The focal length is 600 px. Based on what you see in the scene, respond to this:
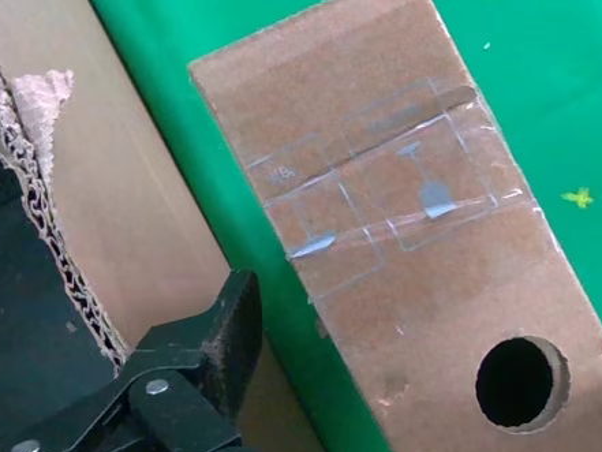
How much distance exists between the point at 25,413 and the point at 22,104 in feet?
0.855

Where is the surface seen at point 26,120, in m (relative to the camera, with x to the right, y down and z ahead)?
(-0.067, -0.026, 0.162)

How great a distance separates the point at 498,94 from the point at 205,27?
158 millimetres

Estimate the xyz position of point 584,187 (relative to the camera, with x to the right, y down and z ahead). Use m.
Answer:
(0.158, -0.022, 0.311)

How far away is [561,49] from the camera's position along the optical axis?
313 mm

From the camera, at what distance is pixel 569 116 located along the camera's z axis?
31.2 centimetres

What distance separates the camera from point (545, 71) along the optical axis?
1.030ft

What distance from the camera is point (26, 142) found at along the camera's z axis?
15.8 centimetres

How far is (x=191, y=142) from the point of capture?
32.6 cm

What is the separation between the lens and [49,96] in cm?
16.9

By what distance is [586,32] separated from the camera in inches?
12.29

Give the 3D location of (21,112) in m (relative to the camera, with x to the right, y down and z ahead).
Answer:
(-0.068, -0.028, 0.163)

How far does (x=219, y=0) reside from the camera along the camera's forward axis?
323 millimetres

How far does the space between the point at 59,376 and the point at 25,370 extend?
1.9 cm

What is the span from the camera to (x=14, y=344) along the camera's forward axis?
0.366 m

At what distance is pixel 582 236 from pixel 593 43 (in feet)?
0.355

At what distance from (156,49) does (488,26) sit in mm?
175
